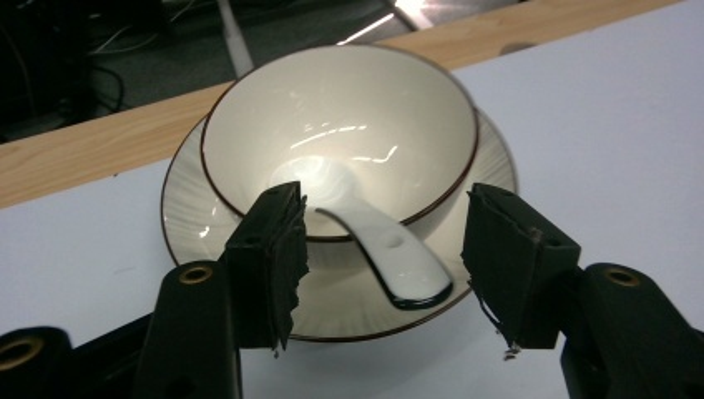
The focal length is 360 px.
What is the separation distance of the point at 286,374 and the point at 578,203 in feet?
0.599

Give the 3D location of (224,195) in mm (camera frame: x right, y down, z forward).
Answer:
(-48, -1, 137)

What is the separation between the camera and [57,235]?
0.208 metres

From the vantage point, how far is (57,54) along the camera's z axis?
1174 mm

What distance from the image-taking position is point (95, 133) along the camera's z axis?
0.289 meters

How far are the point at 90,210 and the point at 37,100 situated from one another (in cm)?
124.2

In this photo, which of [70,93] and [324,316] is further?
[70,93]

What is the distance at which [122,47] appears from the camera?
153.5cm

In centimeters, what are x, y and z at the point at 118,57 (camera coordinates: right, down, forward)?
(-96.9, -59.2, 149.1)

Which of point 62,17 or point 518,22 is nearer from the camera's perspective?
point 518,22

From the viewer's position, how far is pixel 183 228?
0.176m

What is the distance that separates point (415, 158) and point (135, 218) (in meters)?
0.167

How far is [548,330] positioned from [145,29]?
1.836 meters

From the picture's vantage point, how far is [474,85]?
10.67 inches

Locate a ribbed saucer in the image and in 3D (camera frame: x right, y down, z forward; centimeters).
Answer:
[191,216], at (-8.1, 0.9, 18.3)

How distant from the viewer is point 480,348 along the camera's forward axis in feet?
0.529

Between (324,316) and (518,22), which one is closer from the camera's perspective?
(324,316)

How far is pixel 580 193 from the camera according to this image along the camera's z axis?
0.209 metres
